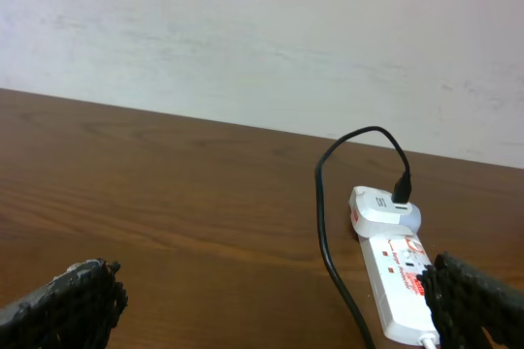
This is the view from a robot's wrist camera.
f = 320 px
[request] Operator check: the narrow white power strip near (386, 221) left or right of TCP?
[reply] Right
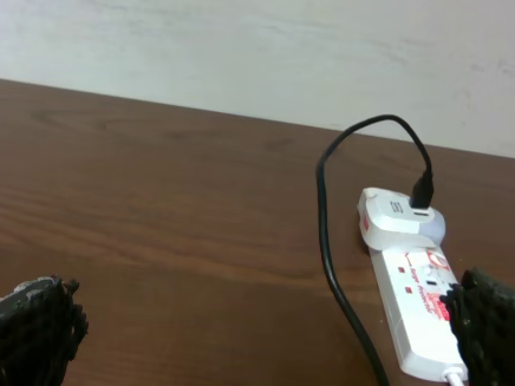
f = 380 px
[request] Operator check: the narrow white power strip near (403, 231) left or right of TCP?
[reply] Right
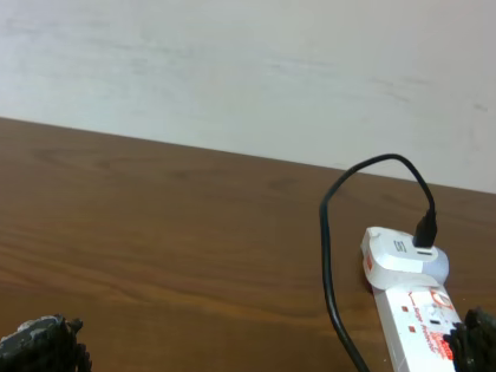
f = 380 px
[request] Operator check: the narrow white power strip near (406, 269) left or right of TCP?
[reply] Right
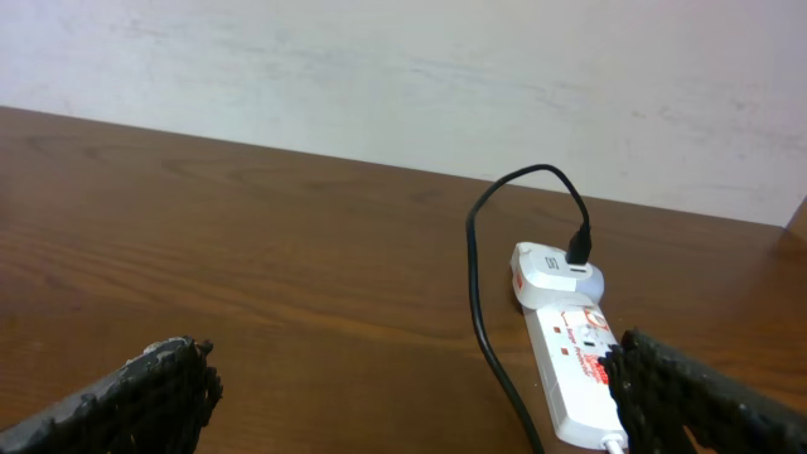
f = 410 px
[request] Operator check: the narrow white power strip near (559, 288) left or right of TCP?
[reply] Right
